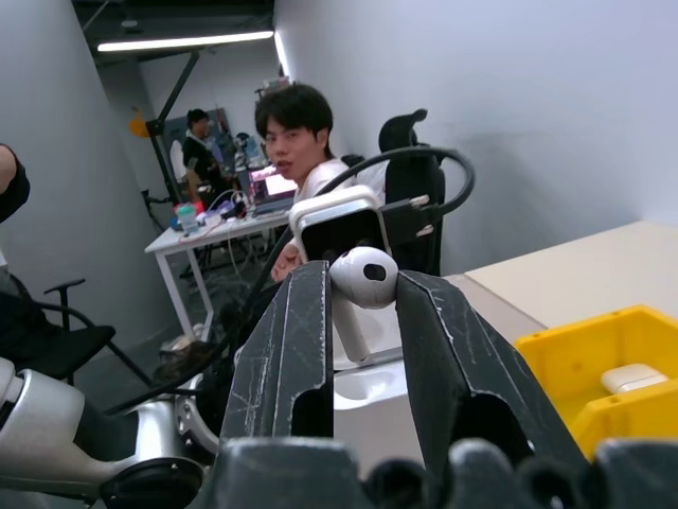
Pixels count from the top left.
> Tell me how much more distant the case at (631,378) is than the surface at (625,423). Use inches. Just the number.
3.3
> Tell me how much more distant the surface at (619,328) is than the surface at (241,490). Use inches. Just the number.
13.8
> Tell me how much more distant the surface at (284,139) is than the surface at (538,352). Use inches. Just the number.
23.5
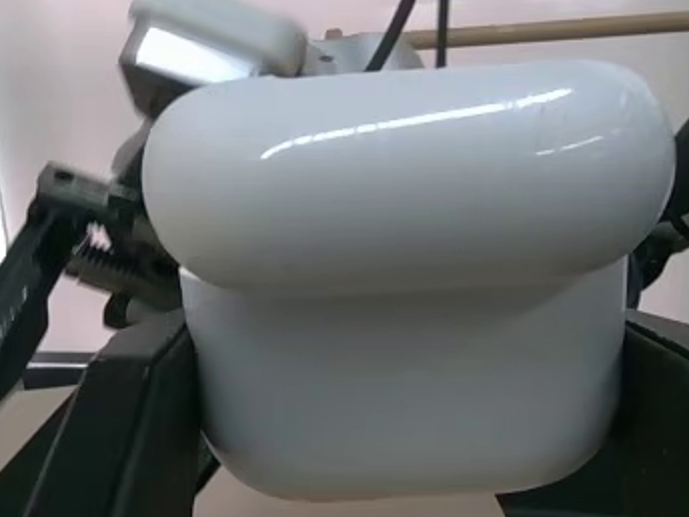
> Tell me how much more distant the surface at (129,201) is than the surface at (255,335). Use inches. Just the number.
4.9
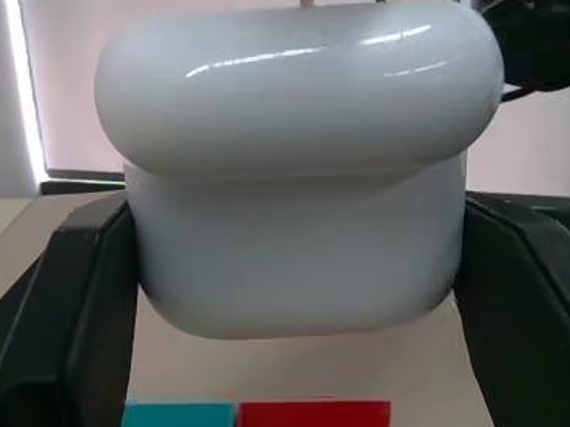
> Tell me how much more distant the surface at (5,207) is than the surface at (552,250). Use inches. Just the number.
23.2
